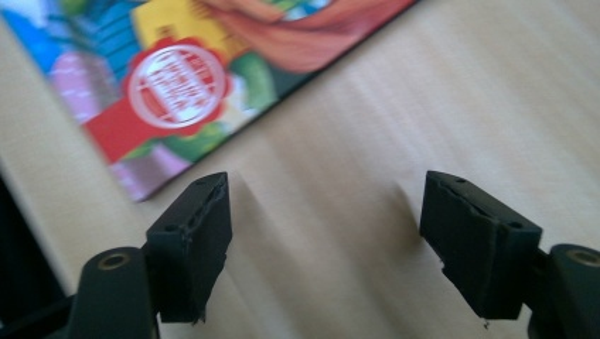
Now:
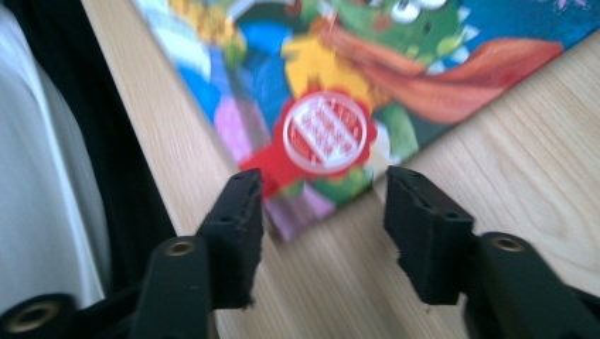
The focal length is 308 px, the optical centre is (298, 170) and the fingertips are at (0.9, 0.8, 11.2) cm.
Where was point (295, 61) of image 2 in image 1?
[144, 4]
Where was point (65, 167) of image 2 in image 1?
out of view
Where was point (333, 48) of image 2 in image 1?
out of view
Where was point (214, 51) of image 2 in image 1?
[51, 0]
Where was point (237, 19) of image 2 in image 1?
out of view
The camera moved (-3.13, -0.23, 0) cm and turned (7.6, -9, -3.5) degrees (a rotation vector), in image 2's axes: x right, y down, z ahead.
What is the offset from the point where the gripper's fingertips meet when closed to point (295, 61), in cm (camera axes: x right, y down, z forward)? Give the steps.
Match in image 1: (144, 4)
Lens distortion: small
Without the rotation = (144, 4) rotated by (-7.6, 9, 3.5) degrees = (215, 55)
Shift in x = 215 − 295 = -80 px
Pixels from centre = 215 − 298 = -83 px
Depth = (focal length × move right − pixels from centre × move ahead) ÷ shift = (308 × (-3.13) − (-83) × 0) ÷ (-80) = (-964.04 − 0) ÷ (-80) = -964.04 ÷ (-80) = 12.1 cm
Right of the camera = (x − centre x) × depth ÷ focal length = (295 − 298) × 12.1 ÷ 308 = -0.1 cm
Down from the camera = (y − centre y) × depth ÷ focal length = (61 − 170) × 12.1 ÷ 308 = -4.3 cm
Offset = (right, down, depth) − fingertips = (-0.1, -4.3, 12.1) − (0.9, 0.8, 11.2) = (-1.0, -5.1, 0.9) cm
If I closed now, would that point be between the fingertips? no
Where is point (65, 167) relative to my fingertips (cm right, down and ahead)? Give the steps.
Match in image 1: out of view, so can't triangulate
Estimated depth ≈ 16.9 cm
Right of the camera = (x − centre x) × depth ÷ focal length = (65 − 298) × 16.9 ÷ 308 = -12.8 cm
Down from the camera = (y − centre y) × depth ÷ focal length = (167 − 170) × 16.9 ÷ 308 = -0.2 cm
Offset = (right, down, depth) − fingertips = (-12.8, -0.2, 16.9) − (0.9, 0.8, 11.2) = (-13.7, -1.0, 5.7) cm
If I closed now, would that point be between the fingertips? no
